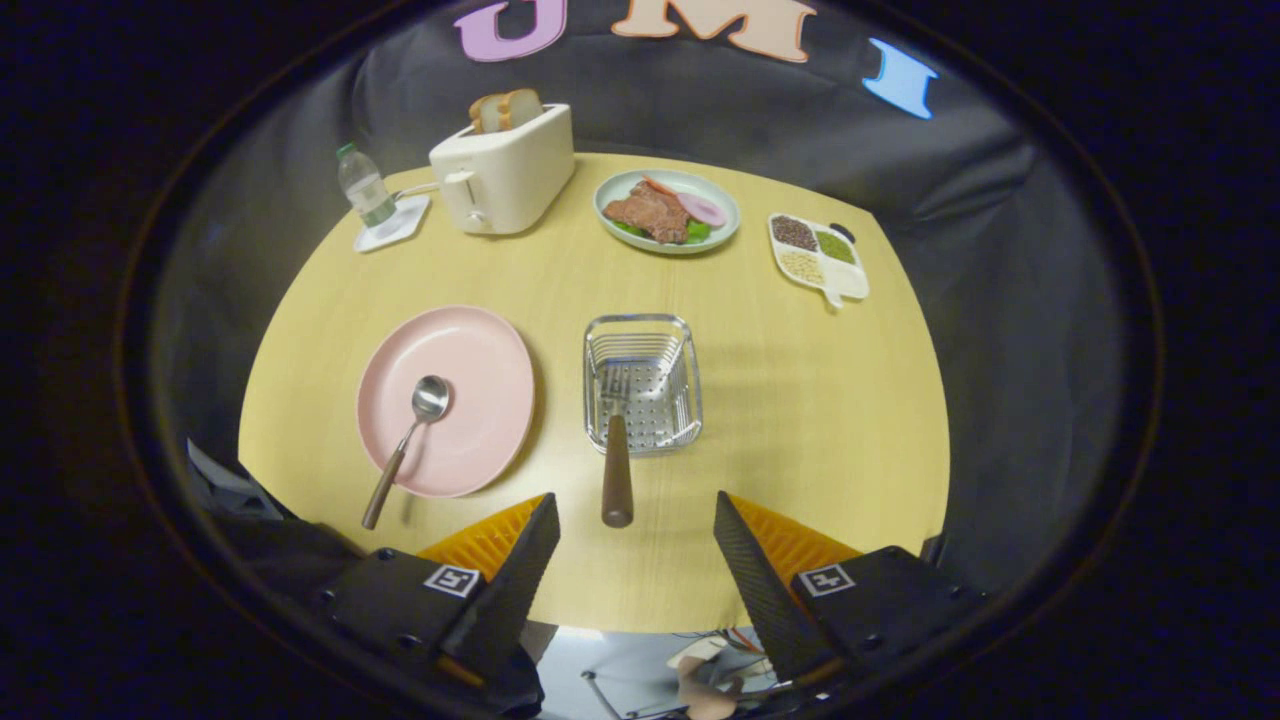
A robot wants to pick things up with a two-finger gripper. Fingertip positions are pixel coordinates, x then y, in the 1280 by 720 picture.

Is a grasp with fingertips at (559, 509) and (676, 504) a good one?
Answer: Yes

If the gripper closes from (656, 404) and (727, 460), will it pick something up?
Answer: No

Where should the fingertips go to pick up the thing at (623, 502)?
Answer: [[579, 515], [649, 459]]

